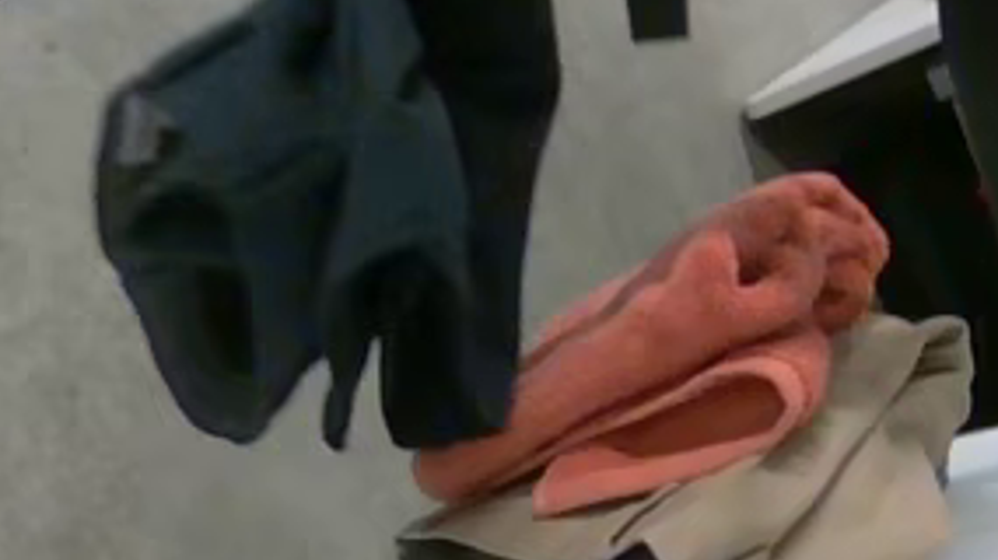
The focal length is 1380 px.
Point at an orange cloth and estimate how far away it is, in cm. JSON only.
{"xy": [688, 362], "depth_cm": 59.7}
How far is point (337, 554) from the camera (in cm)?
104.2
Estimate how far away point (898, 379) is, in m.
0.614
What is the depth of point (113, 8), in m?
1.013
